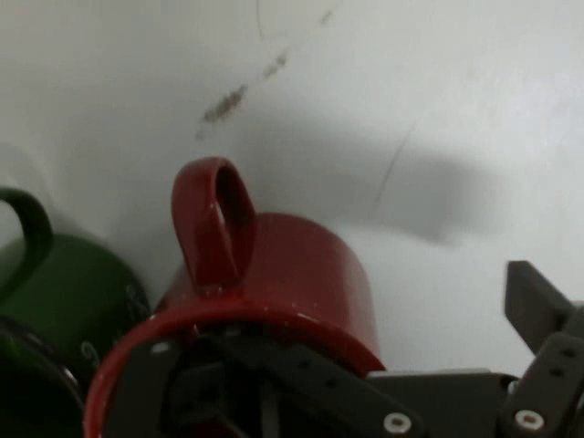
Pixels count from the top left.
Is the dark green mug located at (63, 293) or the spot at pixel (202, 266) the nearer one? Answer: the spot at pixel (202, 266)
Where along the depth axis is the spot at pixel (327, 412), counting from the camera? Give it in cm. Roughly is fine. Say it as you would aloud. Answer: ten centimetres
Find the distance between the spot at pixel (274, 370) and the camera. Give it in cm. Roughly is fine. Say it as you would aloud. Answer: eleven centimetres
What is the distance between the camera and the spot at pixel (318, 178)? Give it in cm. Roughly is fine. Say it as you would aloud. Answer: twenty-three centimetres
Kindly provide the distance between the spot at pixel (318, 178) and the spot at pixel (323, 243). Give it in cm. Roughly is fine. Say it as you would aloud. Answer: three centimetres
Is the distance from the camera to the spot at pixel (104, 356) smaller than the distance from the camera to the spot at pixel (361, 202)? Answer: yes
